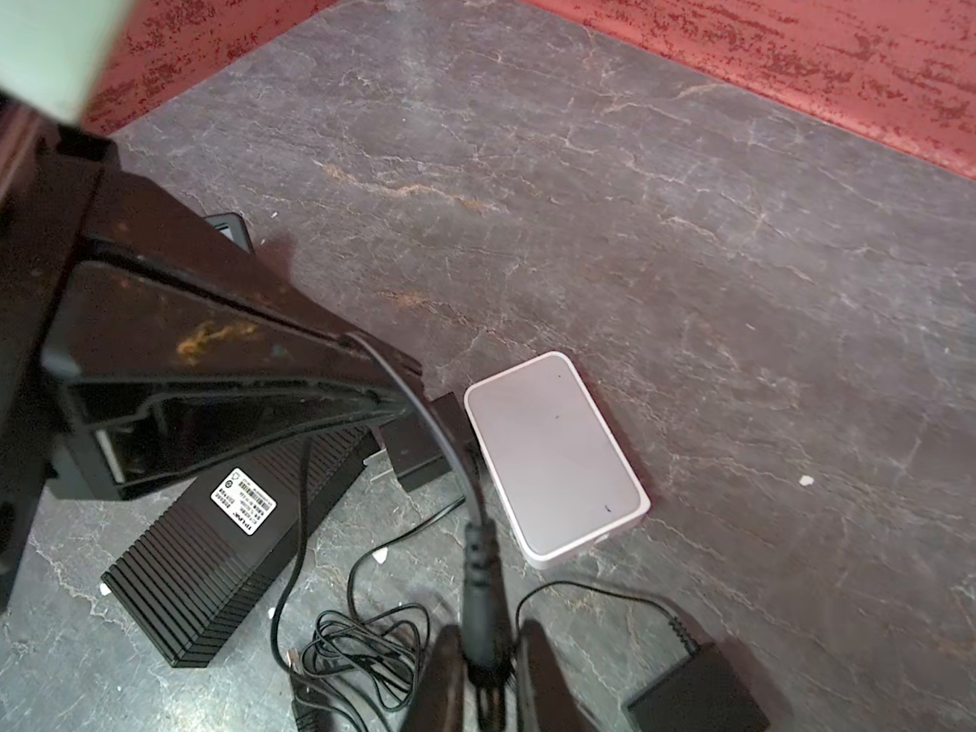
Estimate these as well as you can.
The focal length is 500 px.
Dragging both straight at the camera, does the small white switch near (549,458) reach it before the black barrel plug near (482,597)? No.
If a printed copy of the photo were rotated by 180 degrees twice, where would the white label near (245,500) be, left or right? Left.
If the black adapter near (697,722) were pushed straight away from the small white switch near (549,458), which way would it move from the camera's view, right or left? Right.
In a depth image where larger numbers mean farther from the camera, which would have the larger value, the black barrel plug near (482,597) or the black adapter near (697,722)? The black adapter.
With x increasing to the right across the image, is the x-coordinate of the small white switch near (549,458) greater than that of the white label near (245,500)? Yes.
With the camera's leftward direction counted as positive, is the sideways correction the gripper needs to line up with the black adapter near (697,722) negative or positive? Negative.
